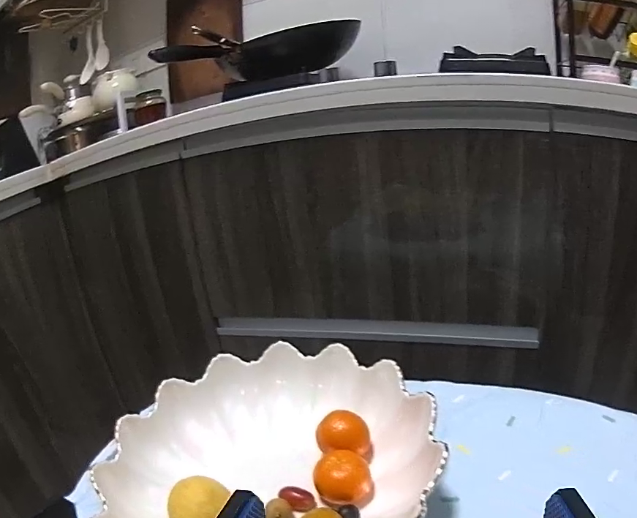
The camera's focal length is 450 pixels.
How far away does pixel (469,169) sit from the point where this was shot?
0.599 m
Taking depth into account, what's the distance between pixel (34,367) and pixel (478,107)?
0.951 m
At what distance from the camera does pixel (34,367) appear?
0.817 m
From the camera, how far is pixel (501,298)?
0.639 m
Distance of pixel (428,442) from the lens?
0.299 m
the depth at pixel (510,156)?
0.572 m
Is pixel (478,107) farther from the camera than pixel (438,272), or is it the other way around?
pixel (438,272)
